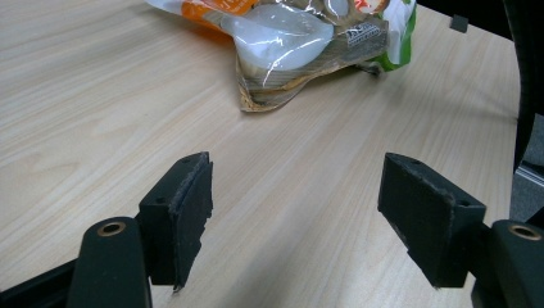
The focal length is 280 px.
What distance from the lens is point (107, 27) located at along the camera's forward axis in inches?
9.93

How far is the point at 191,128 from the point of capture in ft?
0.633

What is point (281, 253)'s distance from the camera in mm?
149

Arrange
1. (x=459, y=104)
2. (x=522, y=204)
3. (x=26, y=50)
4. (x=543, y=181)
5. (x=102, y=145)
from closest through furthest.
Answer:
(x=102, y=145)
(x=26, y=50)
(x=459, y=104)
(x=522, y=204)
(x=543, y=181)

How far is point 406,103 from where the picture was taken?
0.245 metres

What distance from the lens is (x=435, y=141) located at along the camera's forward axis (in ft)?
0.720

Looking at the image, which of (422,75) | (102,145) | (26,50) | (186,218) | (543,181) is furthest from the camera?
(543,181)

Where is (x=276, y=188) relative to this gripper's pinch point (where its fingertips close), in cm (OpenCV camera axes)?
(-0.7, 1.4, 6.0)

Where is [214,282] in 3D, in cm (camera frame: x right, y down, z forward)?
(-2.8, 6.3, 13.6)

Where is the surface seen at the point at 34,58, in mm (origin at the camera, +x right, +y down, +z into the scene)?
(-185, -74, 214)

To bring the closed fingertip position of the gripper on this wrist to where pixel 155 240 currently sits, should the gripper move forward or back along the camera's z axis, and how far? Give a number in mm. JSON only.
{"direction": "back", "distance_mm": 44}

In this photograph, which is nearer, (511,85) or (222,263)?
(222,263)

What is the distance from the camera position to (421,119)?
0.768ft

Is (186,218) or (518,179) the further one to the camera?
(518,179)

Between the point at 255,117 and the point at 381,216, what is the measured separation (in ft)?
0.360

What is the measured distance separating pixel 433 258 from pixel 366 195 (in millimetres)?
106

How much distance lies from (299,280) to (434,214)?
88 millimetres

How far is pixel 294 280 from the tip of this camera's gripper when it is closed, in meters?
0.063

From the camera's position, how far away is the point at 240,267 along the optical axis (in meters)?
0.142

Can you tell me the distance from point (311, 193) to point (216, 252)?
6.7cm

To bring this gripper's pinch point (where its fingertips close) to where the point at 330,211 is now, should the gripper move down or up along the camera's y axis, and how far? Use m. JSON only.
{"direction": "down", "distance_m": 0.027}

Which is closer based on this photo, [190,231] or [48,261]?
[190,231]

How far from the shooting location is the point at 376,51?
229 millimetres

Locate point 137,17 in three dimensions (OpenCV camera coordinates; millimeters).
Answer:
(-131, -134, 270)

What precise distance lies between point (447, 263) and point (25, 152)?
21.6cm

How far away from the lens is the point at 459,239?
69 millimetres

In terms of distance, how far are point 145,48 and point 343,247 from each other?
226mm
